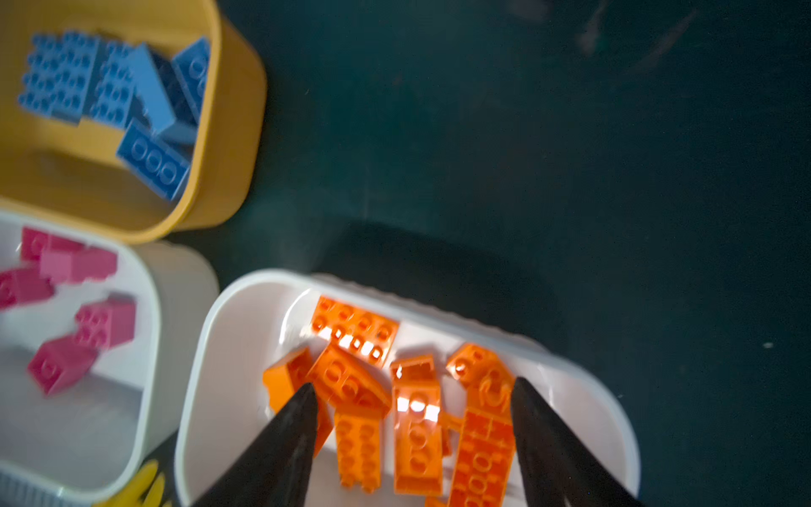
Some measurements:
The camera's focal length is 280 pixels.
**Scanning the image column by column from right to left, which do you reach first, the magenta brick located at (105, 319) or the orange lego located at (361, 331)? Return JSON.**
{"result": "the orange lego"}

**Suppose this picture is shown in a mirrored, selfie-style preview. Does the orange lego located at (361, 331) appear on the right or left side of the magenta brick located at (105, 319)? Return JSON.**
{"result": "left"}

